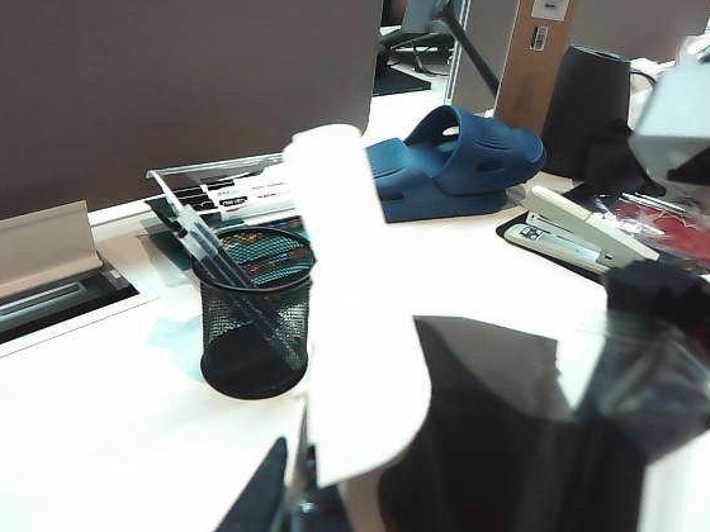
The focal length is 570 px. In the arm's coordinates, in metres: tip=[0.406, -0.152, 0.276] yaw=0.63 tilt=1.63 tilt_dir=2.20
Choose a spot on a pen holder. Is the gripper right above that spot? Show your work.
Pen holder: at (255, 326)
Where the gripper would land: (295, 459)
Error right in the picture ≈ -0.066 m
Error up in the picture ≈ 0.295 m
Picture right, in the arm's axes = (cos(yaw), sin(yaw)) = (cos(0.63), sin(0.63)) = (0.808, 0.589)
Picture up, in the arm's axes = (-sin(yaw), cos(yaw)) = (-0.589, 0.808)
Move = error right × picture right + error up × picture up = -0.066 × (0.808, 0.589) + 0.295 × (-0.589, 0.808) = (-0.227, 0.199) m
Goal = tip + move = (0.406, -0.152) + (-0.227, 0.199) = (0.179, 0.047) m
Distance to move = √((-0.227)² + 0.199²) = 0.302 m
Lined up (within 0.02 m)? 0.302 ≥ 0.02, so no
